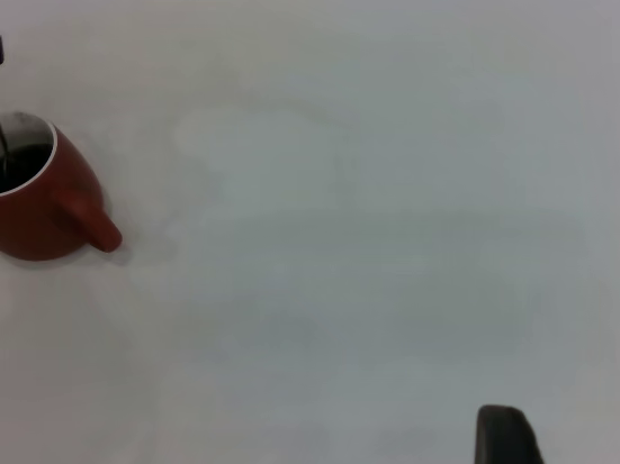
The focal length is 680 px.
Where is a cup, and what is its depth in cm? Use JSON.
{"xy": [44, 205], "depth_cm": 48.1}
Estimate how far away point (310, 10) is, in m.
0.678
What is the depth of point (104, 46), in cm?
65.4
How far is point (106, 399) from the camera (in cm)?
48.6
